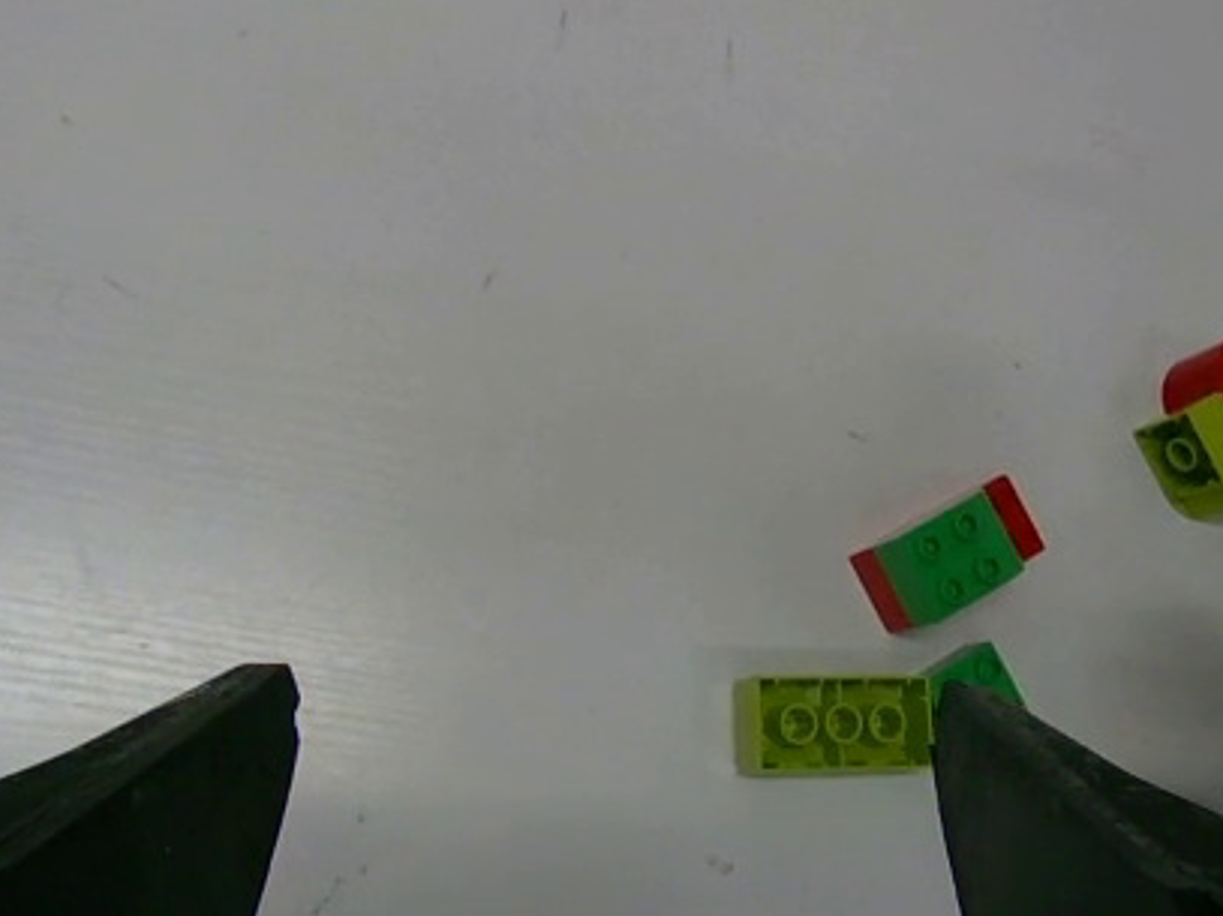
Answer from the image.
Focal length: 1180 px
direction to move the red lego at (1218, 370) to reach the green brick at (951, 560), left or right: left
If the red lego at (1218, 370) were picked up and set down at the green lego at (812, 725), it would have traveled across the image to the left.
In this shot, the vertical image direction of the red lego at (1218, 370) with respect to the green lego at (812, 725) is up.
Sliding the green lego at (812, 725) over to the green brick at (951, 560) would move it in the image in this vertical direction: up.
